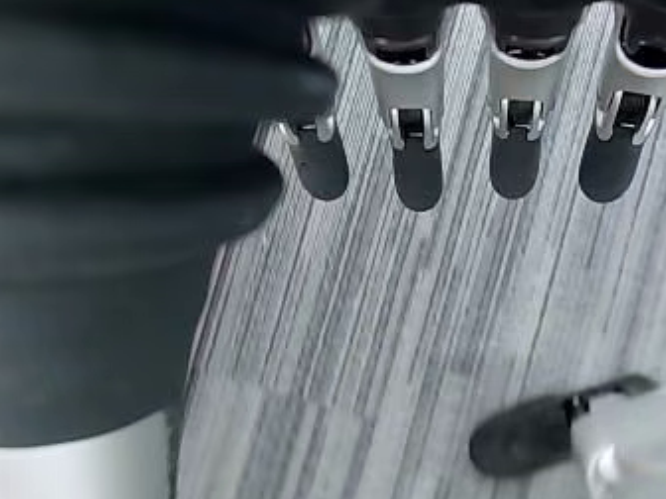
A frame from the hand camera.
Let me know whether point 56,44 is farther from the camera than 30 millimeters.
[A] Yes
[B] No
[A] Yes
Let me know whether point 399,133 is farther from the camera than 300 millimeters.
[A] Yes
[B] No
[B] No
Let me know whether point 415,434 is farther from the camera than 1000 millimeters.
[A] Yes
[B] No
[B] No
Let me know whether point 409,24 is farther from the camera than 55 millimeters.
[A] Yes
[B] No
[A] Yes
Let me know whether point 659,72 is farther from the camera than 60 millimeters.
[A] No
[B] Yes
[B] Yes
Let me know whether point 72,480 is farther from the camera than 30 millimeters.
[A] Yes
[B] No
[A] Yes
